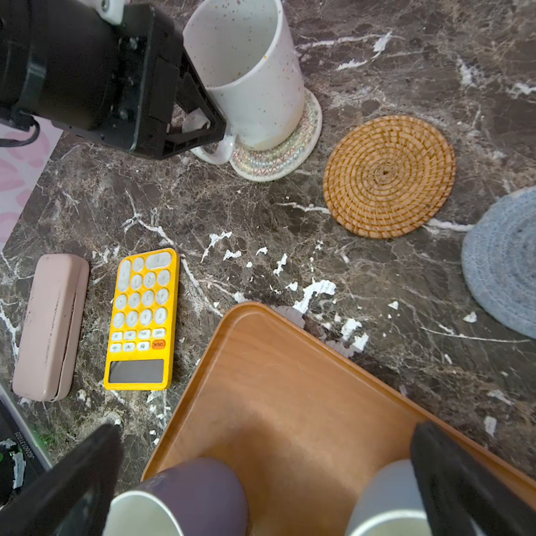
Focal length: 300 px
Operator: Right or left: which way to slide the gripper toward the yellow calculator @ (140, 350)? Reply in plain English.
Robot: Relative to my fingers, the yellow calculator @ (140, 350) is on my left.
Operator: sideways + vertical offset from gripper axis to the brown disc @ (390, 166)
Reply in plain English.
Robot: To line the gripper up with the brown disc @ (390, 166) in its own frame, it should move 113 millimeters to the right and 44 millimeters up.
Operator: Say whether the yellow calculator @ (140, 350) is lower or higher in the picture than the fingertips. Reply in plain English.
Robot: In the picture, the yellow calculator @ (140, 350) appears higher than the fingertips.
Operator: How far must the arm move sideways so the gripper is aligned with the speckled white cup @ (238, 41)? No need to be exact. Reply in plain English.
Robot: The left-right offset of the speckled white cup @ (238, 41) with respect to the end effector is 20 millimeters to the left.
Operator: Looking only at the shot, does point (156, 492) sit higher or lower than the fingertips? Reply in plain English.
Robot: Point (156, 492) is lower in the shot.
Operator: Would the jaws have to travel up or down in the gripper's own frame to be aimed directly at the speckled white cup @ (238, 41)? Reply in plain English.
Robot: To aim directly at the speckled white cup @ (238, 41), the end effector must shift, in its own frame, up.
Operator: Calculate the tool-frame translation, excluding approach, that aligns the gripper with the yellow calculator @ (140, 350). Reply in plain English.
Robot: In the gripper's own frame, pointing the fingers straight at the yellow calculator @ (140, 350) calls for a shift of 126 millimeters to the left and 126 millimeters down.
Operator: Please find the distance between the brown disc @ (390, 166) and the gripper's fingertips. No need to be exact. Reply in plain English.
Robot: The distance separating the brown disc @ (390, 166) from the fingertips is 241 millimeters.
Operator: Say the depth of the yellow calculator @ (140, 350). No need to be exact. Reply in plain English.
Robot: The camera is separated from the yellow calculator @ (140, 350) by 315 millimeters.
